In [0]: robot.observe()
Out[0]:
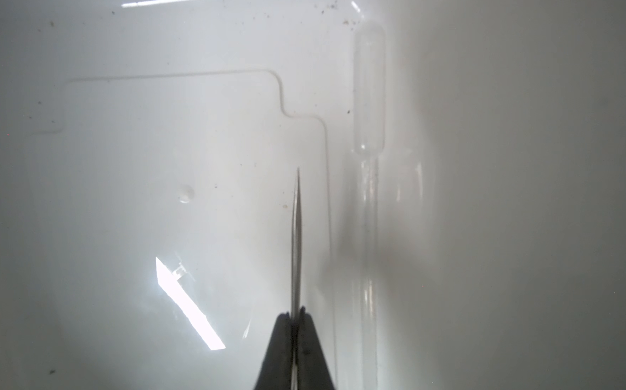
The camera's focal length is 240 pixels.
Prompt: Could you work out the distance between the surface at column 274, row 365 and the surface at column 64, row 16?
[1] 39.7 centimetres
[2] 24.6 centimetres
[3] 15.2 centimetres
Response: [3]

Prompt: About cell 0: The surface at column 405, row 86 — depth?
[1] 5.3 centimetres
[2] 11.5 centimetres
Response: [2]

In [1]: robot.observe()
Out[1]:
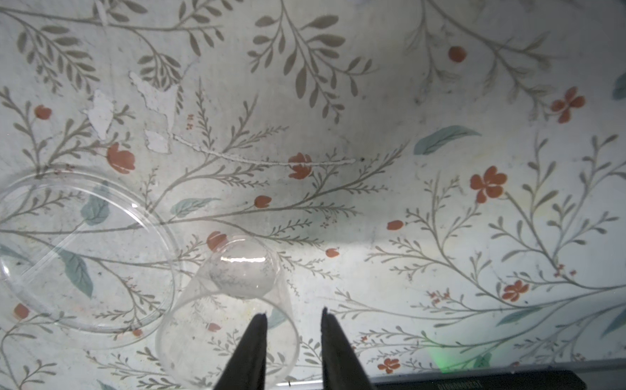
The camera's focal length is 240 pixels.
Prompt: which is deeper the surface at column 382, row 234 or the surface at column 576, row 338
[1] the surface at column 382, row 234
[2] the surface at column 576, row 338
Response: [2]

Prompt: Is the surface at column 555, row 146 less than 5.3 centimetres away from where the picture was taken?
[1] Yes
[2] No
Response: [2]

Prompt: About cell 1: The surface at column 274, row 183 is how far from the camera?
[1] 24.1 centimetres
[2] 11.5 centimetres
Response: [2]

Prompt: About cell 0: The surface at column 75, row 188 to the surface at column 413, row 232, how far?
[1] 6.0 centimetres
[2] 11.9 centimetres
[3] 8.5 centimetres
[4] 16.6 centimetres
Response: [4]

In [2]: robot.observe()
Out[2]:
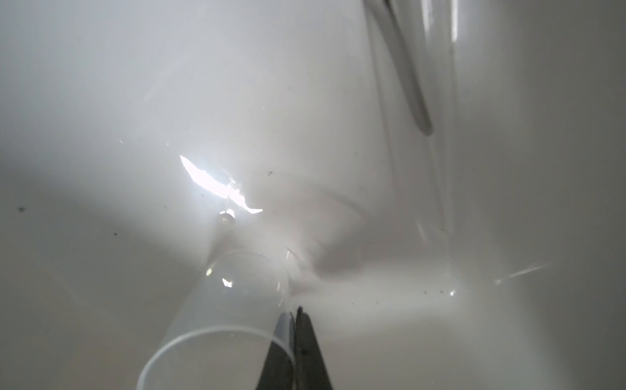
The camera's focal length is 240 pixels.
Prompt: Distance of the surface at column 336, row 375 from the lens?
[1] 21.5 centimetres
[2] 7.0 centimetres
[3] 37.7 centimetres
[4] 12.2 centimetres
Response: [4]

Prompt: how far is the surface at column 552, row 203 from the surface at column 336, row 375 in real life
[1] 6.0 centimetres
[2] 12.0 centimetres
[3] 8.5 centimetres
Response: [2]

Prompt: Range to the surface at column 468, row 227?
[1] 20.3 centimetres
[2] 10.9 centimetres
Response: [2]

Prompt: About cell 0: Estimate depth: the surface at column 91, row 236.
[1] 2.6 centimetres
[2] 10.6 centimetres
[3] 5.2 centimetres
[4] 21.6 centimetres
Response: [2]

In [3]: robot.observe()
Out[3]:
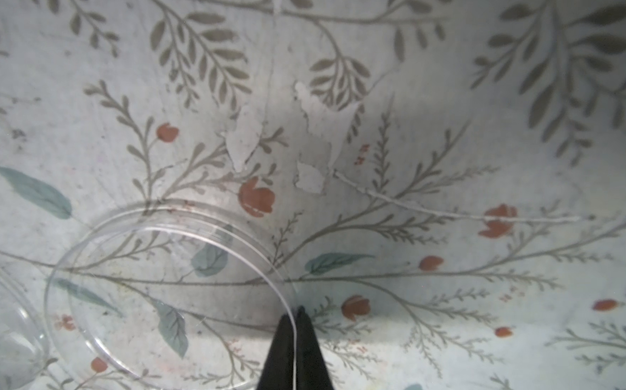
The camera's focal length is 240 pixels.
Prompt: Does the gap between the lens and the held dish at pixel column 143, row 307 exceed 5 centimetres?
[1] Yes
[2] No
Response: [1]

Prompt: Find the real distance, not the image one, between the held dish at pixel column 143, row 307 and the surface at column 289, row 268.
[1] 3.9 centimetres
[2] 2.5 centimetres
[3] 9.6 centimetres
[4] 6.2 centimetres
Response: [4]

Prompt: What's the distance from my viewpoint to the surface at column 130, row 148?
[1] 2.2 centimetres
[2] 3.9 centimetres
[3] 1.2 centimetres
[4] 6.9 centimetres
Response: [4]

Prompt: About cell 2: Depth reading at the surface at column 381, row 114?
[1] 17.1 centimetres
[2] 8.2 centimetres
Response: [2]

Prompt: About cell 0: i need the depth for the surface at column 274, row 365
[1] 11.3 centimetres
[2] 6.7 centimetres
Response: [2]

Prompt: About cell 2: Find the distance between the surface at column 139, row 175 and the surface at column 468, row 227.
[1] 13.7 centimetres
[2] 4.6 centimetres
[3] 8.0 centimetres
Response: [1]

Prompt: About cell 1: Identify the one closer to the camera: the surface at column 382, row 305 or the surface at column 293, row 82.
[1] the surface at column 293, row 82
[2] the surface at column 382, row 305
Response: [1]

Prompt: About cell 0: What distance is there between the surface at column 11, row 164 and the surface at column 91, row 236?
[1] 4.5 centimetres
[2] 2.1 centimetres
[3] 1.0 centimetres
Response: [1]

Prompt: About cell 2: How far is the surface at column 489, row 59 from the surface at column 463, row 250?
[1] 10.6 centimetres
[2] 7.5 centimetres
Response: [2]

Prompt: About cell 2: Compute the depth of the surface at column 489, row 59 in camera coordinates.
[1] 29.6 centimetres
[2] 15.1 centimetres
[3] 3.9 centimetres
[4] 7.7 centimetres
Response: [4]

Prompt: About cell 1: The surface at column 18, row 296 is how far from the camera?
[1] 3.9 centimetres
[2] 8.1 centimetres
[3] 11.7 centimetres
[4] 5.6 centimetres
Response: [3]

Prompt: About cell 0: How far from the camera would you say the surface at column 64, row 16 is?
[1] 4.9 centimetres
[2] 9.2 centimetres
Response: [2]

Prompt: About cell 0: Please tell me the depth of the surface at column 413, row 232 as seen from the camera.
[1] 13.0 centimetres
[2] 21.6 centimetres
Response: [1]

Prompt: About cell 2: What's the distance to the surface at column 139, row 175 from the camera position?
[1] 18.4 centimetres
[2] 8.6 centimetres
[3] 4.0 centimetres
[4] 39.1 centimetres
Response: [2]

